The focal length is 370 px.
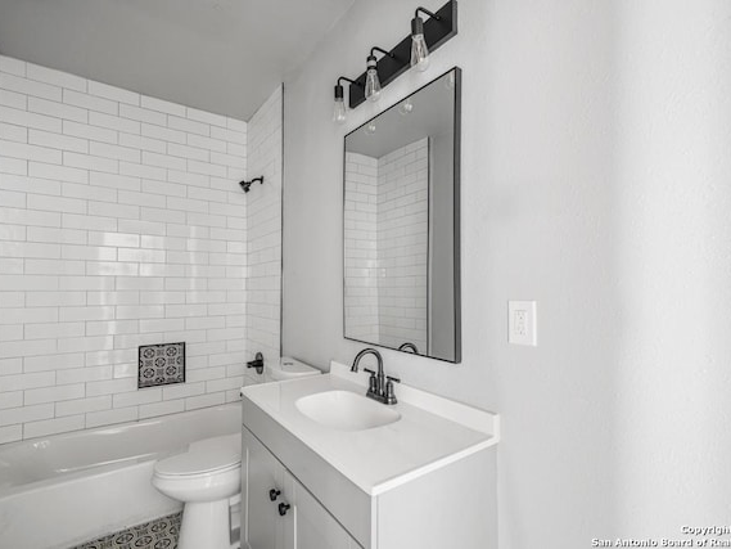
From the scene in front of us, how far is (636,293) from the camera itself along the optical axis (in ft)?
2.73

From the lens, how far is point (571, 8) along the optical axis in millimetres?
955

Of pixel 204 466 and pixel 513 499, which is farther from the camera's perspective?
pixel 204 466

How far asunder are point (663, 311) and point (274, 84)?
2.49m

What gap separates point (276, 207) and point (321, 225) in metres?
0.65

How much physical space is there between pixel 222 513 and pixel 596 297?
1845 millimetres

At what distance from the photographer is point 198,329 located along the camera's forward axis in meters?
2.75

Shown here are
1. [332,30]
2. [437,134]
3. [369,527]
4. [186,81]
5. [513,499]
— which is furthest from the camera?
[186,81]

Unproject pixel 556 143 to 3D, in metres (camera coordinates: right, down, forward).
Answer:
(0.50, -0.34, 0.98)

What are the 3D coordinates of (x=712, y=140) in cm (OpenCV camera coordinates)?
(67, -26, 74)

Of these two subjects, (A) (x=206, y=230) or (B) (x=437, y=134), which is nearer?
(B) (x=437, y=134)

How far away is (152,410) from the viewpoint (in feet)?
8.38

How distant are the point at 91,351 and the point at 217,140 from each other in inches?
68.6

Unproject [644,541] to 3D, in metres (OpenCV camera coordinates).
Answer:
(0.60, 0.57, 0.82)

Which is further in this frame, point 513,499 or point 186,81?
point 186,81

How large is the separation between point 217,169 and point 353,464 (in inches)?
102

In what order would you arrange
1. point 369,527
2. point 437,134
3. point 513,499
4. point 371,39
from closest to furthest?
point 369,527 → point 513,499 → point 437,134 → point 371,39

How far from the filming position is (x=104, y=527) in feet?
5.96

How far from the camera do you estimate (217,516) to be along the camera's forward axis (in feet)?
5.69

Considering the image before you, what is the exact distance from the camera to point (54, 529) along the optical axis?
1694mm

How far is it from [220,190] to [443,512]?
8.72 ft

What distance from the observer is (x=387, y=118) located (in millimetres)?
1540

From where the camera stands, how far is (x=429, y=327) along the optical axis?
1.32m
